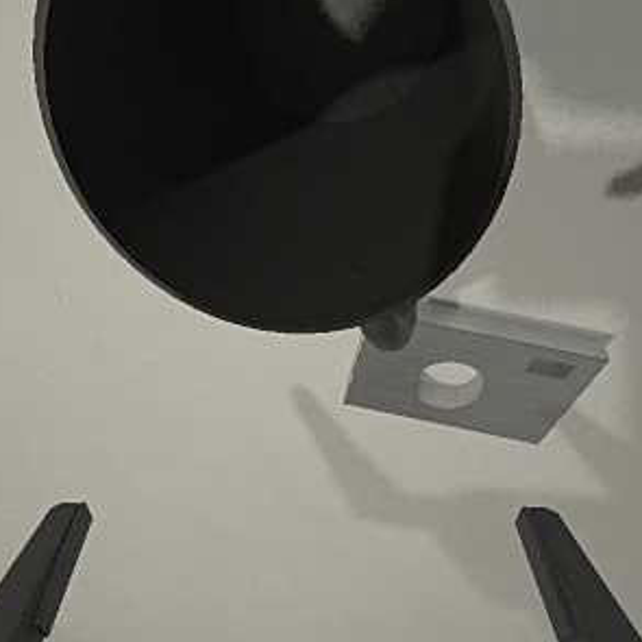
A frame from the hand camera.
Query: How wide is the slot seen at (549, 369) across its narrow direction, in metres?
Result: about 0.01 m
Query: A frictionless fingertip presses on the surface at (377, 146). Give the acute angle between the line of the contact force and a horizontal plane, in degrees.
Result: about 6 degrees
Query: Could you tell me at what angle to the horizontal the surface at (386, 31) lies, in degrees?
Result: about 0 degrees
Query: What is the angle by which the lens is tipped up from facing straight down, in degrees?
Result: about 42 degrees
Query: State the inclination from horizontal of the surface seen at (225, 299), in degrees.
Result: about 90 degrees
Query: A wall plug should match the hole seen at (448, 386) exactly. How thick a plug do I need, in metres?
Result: about 0.03 m
